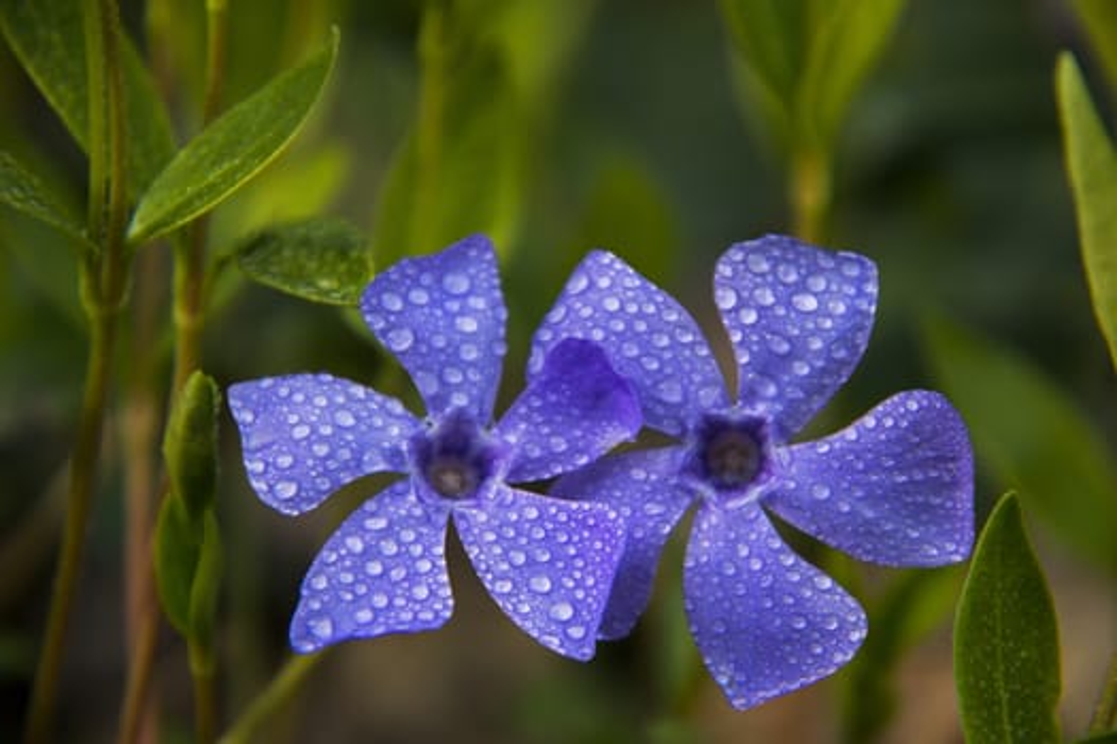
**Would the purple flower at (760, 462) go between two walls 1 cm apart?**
no

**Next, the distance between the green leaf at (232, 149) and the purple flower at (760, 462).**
4.1 cm

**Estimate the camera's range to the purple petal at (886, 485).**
16.0 cm

